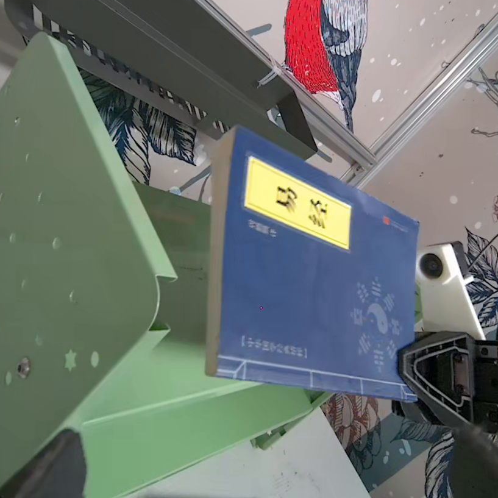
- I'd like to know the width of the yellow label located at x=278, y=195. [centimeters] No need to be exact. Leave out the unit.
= 3
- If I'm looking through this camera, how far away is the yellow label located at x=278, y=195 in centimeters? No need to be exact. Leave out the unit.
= 24
